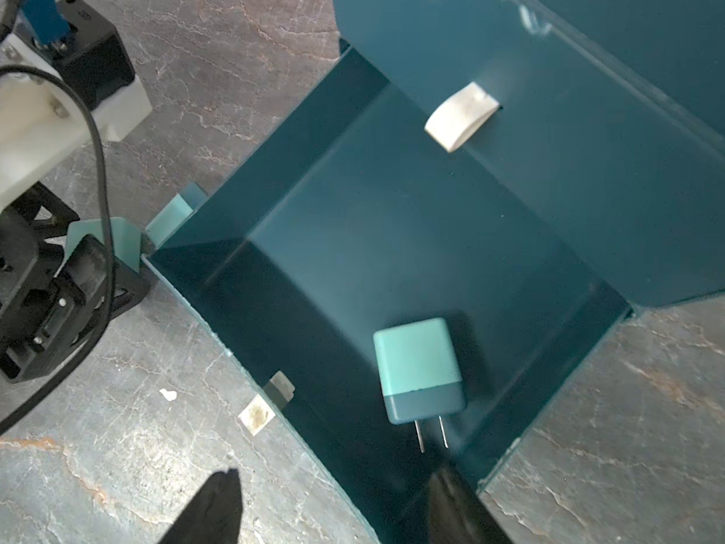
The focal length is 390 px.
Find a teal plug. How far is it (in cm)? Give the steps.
Pixel: (417, 364)
Edges: (383, 394), (461, 378)
Apparent span = sqrt((461 - 383)^2 + (394 - 378)^2) = 80 px
Actual span: about 4.1 cm
Depth = focal length * actual span / apparent span = 390 * 4.1 / 80 = 20.0 cm
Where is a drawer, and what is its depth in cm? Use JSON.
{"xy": [677, 226], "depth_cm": 11.5}
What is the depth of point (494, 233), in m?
0.240
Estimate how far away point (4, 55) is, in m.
0.152
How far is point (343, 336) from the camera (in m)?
0.240
